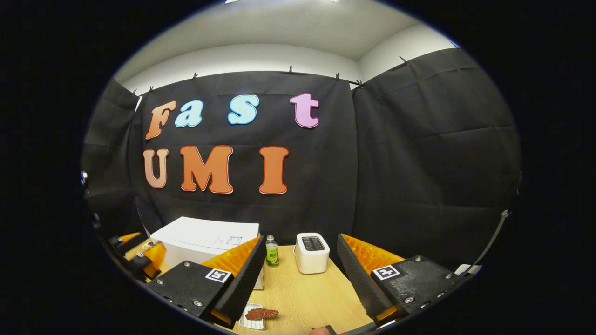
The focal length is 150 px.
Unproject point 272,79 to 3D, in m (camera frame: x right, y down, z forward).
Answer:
(-0.188, -0.741, 0.854)

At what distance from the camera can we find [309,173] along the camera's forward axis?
93.9 centimetres

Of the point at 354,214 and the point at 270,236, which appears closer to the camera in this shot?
the point at 270,236

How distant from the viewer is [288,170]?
0.912 m

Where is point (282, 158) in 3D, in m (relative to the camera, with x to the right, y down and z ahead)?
(-0.101, -0.084, 0.893)

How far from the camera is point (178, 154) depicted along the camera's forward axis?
2.349 ft

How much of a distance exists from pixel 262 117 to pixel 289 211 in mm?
694

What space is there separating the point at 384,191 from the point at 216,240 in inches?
37.05

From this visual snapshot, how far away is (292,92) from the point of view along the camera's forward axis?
0.895 metres

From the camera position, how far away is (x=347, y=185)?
98.0 centimetres

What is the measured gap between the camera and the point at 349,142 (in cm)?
98.3

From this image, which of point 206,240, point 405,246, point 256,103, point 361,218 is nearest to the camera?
point 206,240

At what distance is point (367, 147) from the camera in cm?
99.0

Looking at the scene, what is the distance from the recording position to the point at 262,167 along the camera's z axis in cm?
87.0

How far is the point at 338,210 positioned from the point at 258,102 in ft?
3.212

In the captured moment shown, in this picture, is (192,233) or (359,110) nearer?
(192,233)

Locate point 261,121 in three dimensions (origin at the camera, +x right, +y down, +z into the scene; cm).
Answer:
(-22.8, -34.4, 84.3)

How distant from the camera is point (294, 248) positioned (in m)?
0.802

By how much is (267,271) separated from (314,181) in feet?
2.186

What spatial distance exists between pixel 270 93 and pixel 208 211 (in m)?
0.956

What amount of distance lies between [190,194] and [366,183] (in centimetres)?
119.0

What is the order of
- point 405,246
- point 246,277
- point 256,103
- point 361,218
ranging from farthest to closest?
point 361,218 > point 256,103 > point 405,246 > point 246,277
